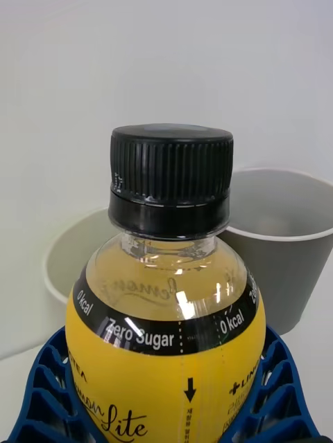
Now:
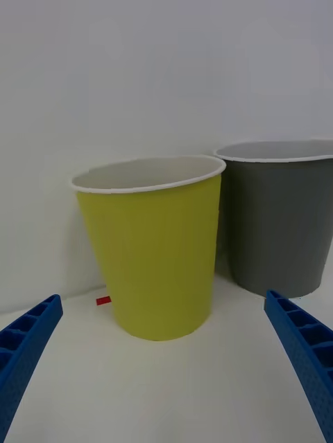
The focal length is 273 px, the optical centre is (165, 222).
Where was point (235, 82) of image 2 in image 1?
[219, 113]
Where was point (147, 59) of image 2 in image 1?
[116, 98]
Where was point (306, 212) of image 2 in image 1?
[292, 279]
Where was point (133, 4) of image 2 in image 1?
[94, 30]
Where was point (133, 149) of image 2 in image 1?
[107, 199]
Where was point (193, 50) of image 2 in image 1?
[171, 82]
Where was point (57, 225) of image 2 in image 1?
[30, 286]
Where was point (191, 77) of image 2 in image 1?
[169, 113]
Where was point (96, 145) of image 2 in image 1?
[64, 202]
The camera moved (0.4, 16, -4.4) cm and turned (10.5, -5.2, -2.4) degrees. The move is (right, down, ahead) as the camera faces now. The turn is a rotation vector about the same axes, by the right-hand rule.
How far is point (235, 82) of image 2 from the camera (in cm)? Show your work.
Match in image 1: (219, 113)
Lens distortion: small
Without the rotation = (219, 113) rotated by (-10.5, 5.2, 2.4) degrees = (245, 169)
Parallax in y = 169 - 82 = 87 px
Pixels from centre = 169 - 222 = -53 px
Depth = (focal length * move down - pixels from centre * move ahead) / parallax = (273 * 16 - (-53) * (-4.4)) / 87 = (4368 - 233.2) / 87 = 4134.8 / 87 = 47.5 cm
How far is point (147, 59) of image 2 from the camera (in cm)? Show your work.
Match in image 1: (116, 98)
Lens distortion: small
Without the rotation = (116, 98) rotated by (-10.5, 5.2, 2.4) degrees = (147, 154)
Parallax in y = 154 - 59 = 95 px
Pixels from centre = 154 - 222 = -68 px
Depth = (focal length * move down - pixels from centre * move ahead) / parallax = (273 * 16 - (-68) * (-4.4)) / 95 = (4368 - 299.2) / 95 = 4068.8 / 95 = 42.8 cm
